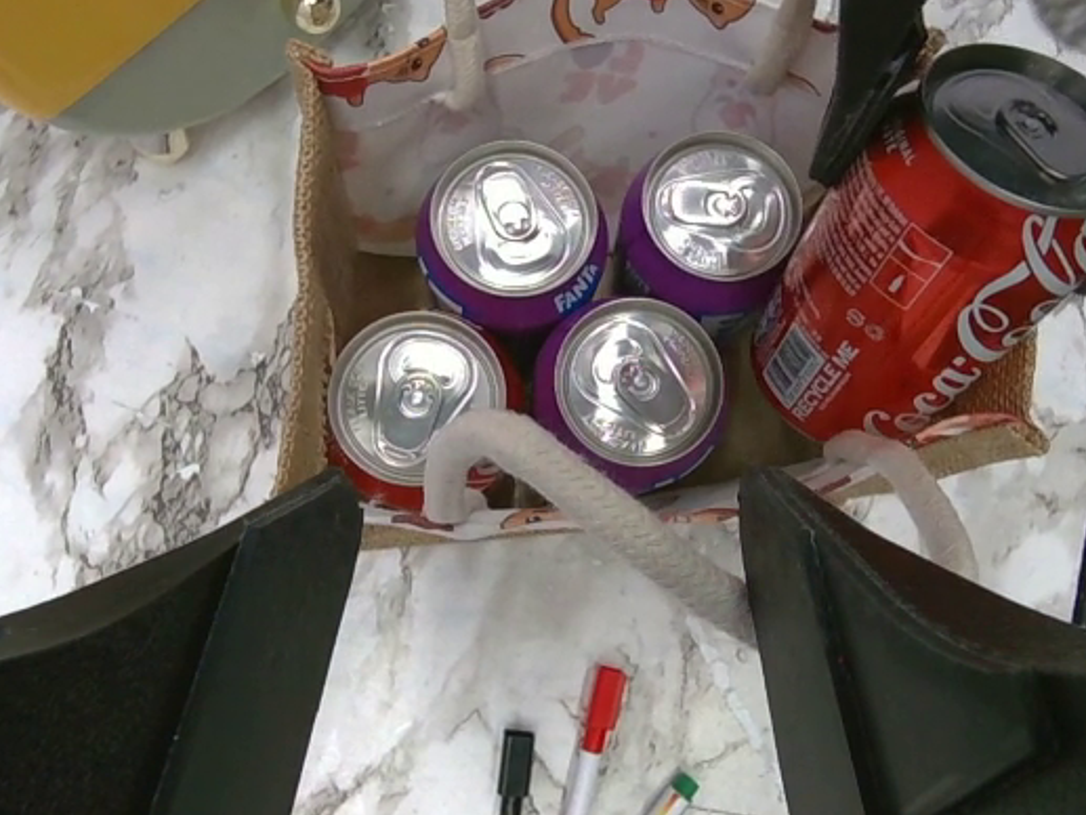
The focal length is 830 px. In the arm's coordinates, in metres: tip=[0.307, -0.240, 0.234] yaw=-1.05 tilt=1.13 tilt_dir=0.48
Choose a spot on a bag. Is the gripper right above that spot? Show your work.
Bag: at (549, 64)
Spot straight below the gripper: (547, 487)
Gap right in the picture ≈ 0.005 m
Gap up in the picture ≈ 0.159 m
Picture right, in the arm's axes = (cos(yaw), sin(yaw)) = (cos(-1.05), sin(-1.05)) = (0.498, -0.867)
Picture up, in the arm's axes = (-sin(yaw), cos(yaw)) = (0.867, 0.498)
Move = gap right × picture right + gap up × picture up = 0.005 × (0.498, -0.867) + 0.159 × (0.867, 0.498) = (0.140, 0.075) m
Goal = tip + move = (0.307, -0.240) + (0.140, 0.075) = (0.447, -0.165) m
Distance to move = √(0.140² + 0.075²) = 0.159 m
Lined up (within 0.02 m)? 0.159 ≥ 0.02, so no
